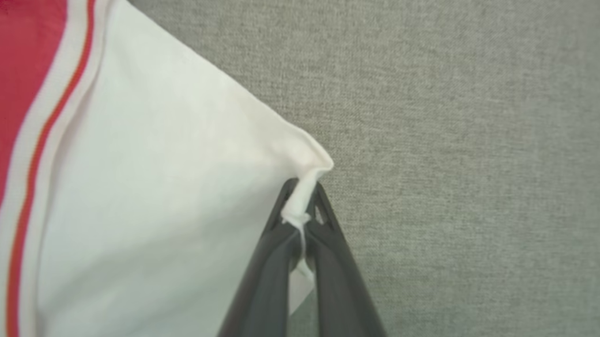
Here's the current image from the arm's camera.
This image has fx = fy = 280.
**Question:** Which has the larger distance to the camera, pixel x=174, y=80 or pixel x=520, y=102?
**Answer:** That's pixel x=520, y=102.

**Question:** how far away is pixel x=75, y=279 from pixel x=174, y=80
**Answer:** I get 7.8 centimetres.

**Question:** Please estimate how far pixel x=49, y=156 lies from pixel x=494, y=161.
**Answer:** Roughly 17.1 centimetres.

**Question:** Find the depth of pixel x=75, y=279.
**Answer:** That's 9.4 centimetres.

